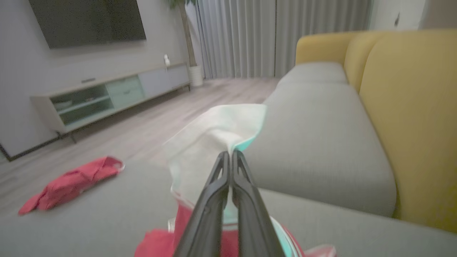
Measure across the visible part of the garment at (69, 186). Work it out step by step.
Real size ≈ 7.1 cm
Endpoints: (63, 174), (75, 197)
Apparent size = √((75 − 63)² + (197 − 174)²) = 26 px
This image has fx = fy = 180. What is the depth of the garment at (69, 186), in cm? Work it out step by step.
Depth = focal length × real size / apparent size = 180 × 7.1 / 26 = 49.2 cm
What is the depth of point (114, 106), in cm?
205.2
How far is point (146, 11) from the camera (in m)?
2.612
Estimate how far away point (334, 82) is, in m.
1.334
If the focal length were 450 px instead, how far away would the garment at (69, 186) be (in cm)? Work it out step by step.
Depth = focal length × real size / apparent size = 450 × 7.1 / 26 = 122.9 cm
